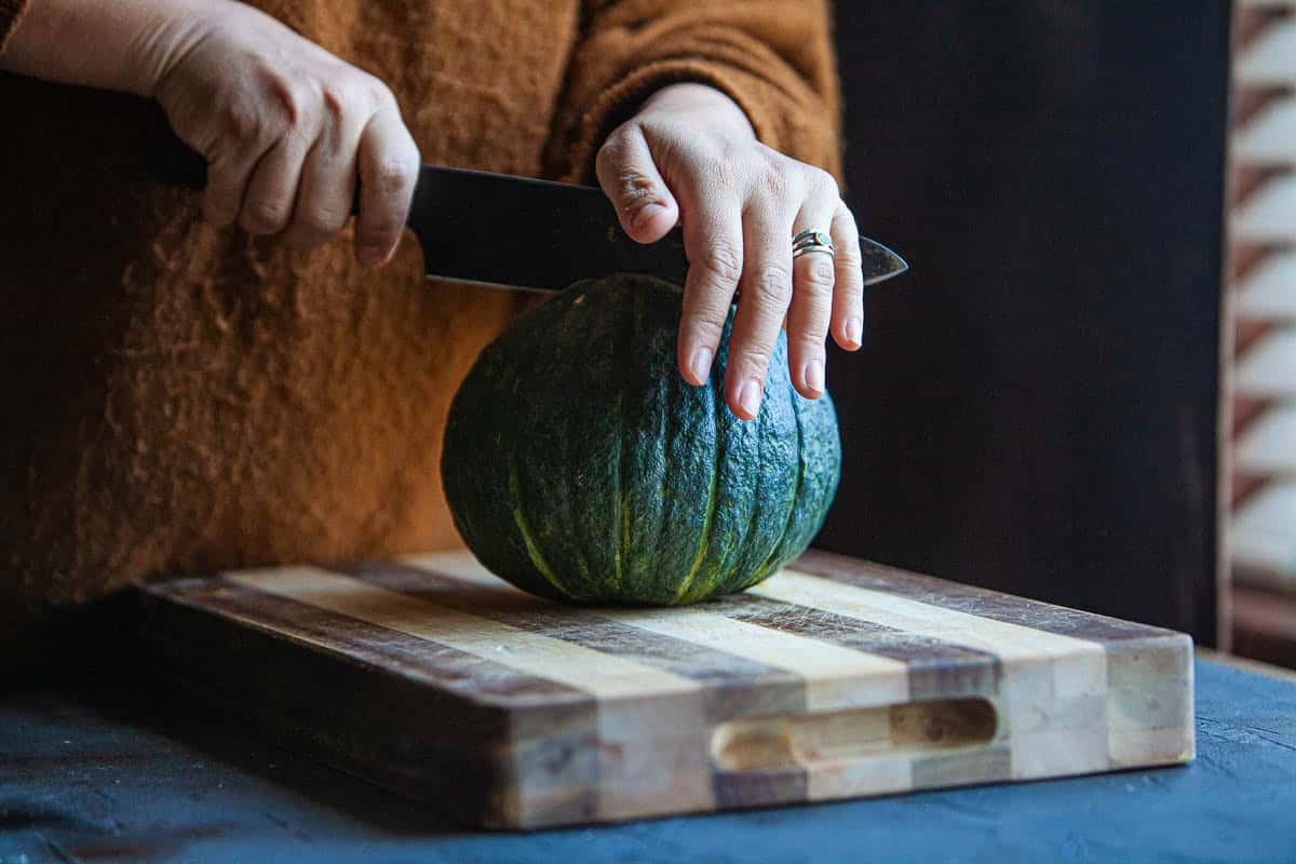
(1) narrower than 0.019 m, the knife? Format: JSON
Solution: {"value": false}
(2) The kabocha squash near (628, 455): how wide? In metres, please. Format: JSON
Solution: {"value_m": 0.161}
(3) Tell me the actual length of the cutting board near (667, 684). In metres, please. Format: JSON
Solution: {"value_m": 0.393}
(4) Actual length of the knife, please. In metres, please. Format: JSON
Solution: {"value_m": 0.340}
